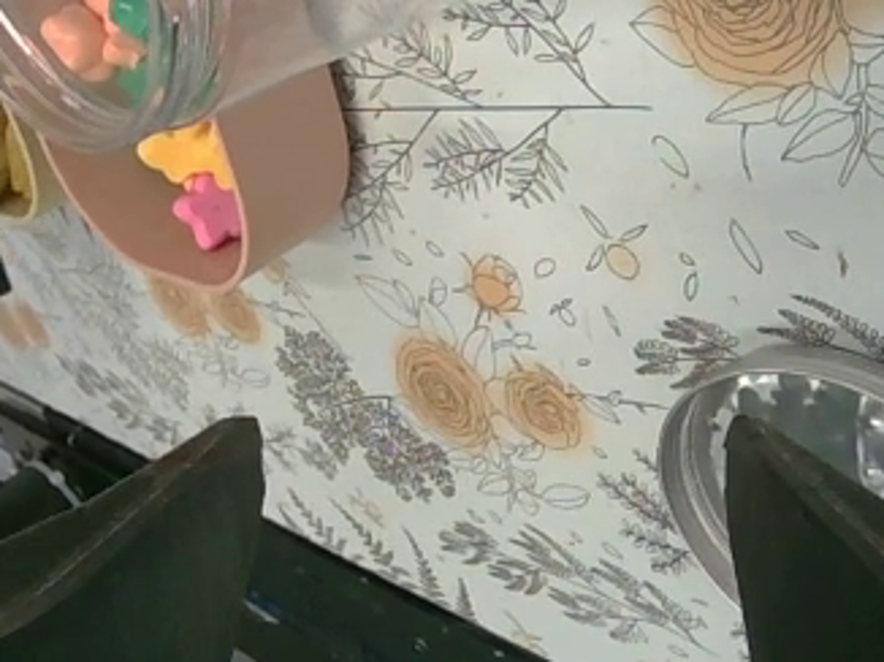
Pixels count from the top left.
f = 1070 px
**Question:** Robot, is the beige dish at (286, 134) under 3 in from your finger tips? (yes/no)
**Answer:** No

